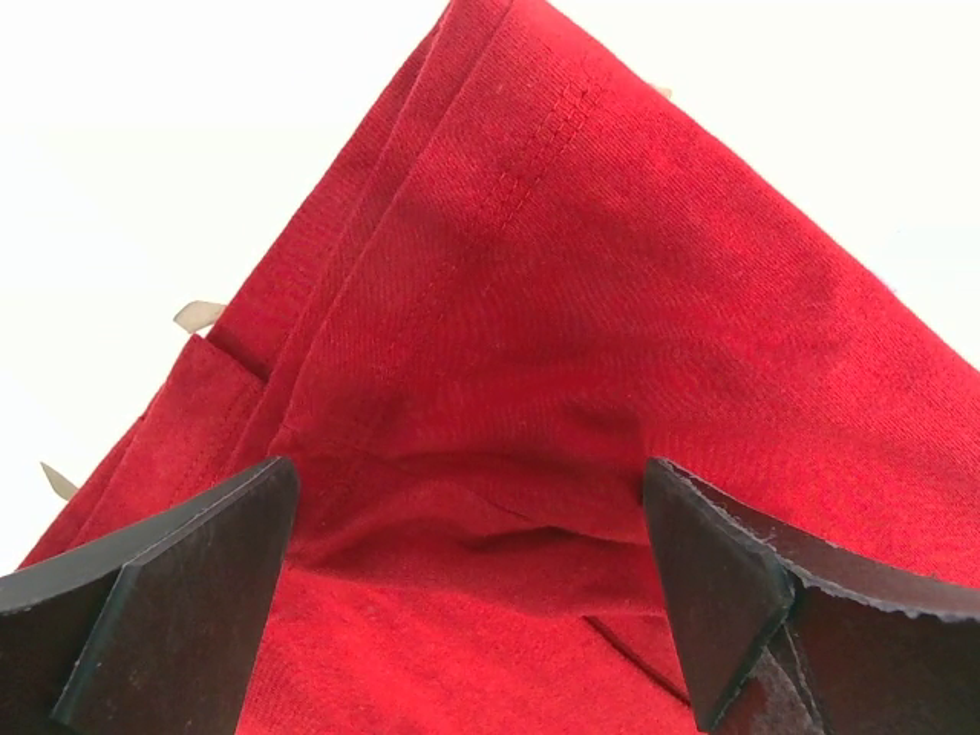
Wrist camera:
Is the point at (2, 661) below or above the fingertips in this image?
below

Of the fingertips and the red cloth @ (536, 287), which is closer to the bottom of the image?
the fingertips

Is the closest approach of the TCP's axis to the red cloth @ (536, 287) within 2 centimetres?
no

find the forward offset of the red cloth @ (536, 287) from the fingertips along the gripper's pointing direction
approx. 2.9 centimetres

